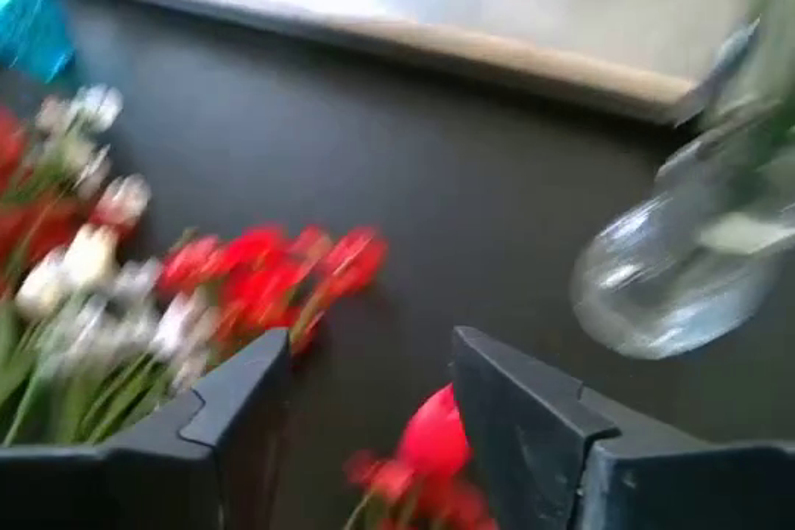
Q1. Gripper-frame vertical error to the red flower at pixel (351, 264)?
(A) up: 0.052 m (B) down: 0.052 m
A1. B

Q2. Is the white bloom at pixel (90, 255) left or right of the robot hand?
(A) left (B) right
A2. A

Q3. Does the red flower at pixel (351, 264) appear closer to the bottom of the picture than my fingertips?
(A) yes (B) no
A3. B

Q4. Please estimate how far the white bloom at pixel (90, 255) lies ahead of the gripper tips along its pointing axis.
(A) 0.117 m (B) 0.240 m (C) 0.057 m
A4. B

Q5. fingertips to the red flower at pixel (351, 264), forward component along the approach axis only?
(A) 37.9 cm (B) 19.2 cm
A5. B

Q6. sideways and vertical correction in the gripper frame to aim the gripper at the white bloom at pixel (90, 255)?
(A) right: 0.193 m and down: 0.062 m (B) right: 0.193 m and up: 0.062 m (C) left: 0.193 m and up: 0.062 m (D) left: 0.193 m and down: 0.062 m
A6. D

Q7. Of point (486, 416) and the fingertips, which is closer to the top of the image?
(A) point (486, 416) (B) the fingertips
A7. B

